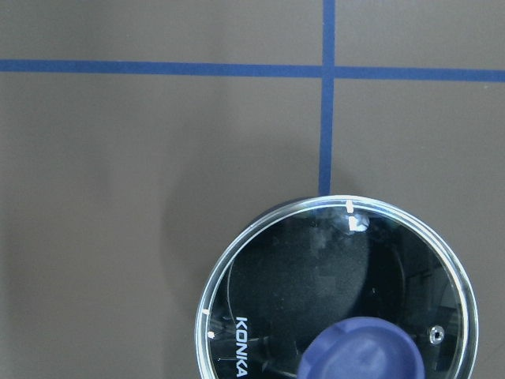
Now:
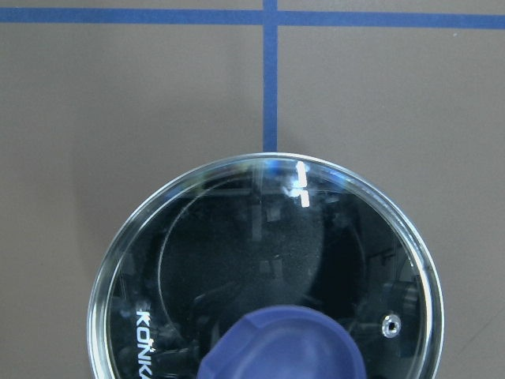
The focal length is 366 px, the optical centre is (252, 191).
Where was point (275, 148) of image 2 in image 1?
[329, 181]
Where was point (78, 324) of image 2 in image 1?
[158, 326]
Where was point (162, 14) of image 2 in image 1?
[239, 68]
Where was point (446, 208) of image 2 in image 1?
[475, 234]
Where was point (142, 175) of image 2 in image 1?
[217, 201]
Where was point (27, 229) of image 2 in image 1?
[120, 244]
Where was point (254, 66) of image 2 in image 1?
[313, 112]
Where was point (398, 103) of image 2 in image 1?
[436, 145]
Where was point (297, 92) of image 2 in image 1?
[349, 134]
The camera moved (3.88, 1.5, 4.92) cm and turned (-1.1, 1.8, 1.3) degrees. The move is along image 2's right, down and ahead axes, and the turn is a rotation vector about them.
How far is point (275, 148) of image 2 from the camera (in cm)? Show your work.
Same point in image 1: (329, 181)
Lens distortion: small
Corrected for the turn = (329, 181) rotated by (1.1, -1.8, -1.3) degrees = (317, 172)
Shift in x = 317 - 275 = 42 px
Pixels from centre = 317 - 252 = 65 px
Depth = (focal length · move right - pixels from centre · move ahead) / shift = (366 · 3.88 - 65 · 4.92) / 42 = (1420.08 - 319.8) / 42 = 1100.28 / 42 = 26.2 cm
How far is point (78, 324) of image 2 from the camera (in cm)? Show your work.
Same point in image 1: (158, 326)
Lens distortion: small
Corrected for the turn = (158, 326) rotated by (1.1, -1.8, -1.3) degrees = (149, 321)
Shift in x = 149 - 78 = 71 px
Pixels from centre = 149 - 252 = -103 px
Depth = (focal length · move right - pixels from centre · move ahead) / shift = (366 · 3.88 - (-103) · 4.92) / 71 = (1420.08 - (-506.76)) / 71 = 1926.84 / 71 = 27.1 cm
